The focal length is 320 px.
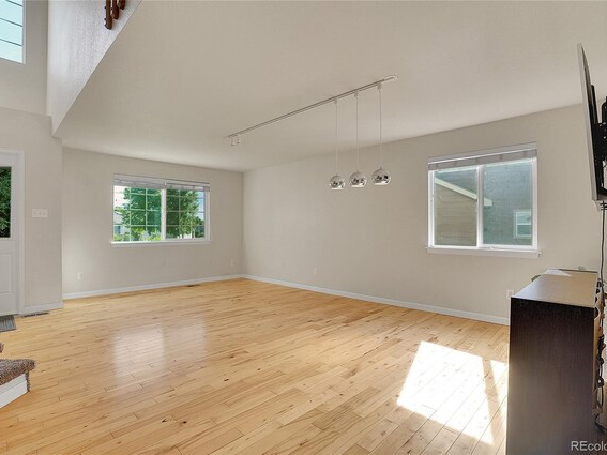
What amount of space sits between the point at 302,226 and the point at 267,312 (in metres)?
2.28

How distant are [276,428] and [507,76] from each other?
3400mm

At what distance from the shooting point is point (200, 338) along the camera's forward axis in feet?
11.6

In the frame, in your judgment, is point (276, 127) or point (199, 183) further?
point (199, 183)

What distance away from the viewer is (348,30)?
2.21 m

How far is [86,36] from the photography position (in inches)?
119

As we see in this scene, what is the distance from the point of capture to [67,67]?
3.70 meters

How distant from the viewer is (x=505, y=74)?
2.86 m

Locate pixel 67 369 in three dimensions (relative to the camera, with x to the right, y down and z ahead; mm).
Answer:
(-2060, 1244, 2749)

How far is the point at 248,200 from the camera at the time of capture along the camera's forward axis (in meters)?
7.77

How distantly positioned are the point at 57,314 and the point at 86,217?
1821 millimetres

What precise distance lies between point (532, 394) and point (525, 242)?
305 cm

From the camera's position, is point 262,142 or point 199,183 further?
point 199,183

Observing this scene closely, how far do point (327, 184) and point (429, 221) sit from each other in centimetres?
207

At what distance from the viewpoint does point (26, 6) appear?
16.4ft

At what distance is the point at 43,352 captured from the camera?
3.13 metres

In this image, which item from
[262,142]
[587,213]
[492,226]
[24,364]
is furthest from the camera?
[262,142]

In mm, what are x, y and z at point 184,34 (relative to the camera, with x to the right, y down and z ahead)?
(-847, -1370, 2254)

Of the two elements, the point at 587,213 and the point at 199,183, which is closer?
the point at 587,213

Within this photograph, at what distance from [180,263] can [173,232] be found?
68 cm

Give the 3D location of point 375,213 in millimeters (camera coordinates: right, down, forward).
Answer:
(1187, -231, 5333)

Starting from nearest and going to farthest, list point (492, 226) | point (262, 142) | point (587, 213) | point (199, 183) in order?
1. point (587, 213)
2. point (492, 226)
3. point (262, 142)
4. point (199, 183)

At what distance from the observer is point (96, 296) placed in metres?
5.67
